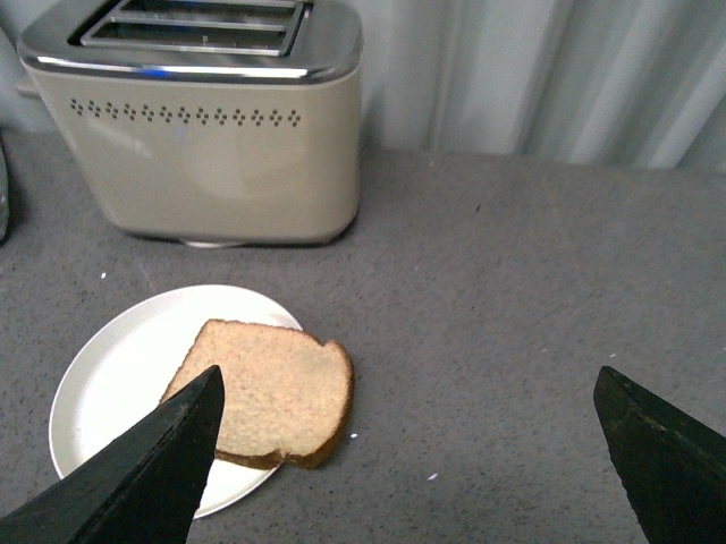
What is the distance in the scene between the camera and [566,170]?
56.1 cm

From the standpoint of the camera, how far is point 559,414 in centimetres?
34.3

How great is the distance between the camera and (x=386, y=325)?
1.287 ft

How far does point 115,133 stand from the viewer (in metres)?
0.34

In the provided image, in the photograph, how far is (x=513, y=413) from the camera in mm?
342

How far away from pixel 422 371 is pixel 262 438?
0.14 meters

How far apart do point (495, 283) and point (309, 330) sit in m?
0.18

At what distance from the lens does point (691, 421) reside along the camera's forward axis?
0.08 m

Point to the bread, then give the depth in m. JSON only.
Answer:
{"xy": [267, 391], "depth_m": 0.318}

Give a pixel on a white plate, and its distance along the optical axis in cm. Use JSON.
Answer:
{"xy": [115, 375], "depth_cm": 34.8}

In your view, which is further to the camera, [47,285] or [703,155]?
[703,155]

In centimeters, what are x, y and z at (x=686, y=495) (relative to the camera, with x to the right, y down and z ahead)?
(5.4, 3.6, 7.4)

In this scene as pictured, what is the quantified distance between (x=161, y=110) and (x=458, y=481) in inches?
13.32

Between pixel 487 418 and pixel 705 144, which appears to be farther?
pixel 705 144

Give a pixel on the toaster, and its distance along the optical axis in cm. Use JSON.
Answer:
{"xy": [205, 159], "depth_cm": 36.0}

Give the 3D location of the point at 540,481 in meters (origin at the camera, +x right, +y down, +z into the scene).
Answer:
(0.122, 0.141, 0.310)

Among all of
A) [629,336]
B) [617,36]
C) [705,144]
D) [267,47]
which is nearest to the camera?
[267,47]

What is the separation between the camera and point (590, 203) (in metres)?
0.52

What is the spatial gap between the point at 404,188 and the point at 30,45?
35.4 centimetres

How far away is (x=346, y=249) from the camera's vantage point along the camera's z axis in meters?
0.45
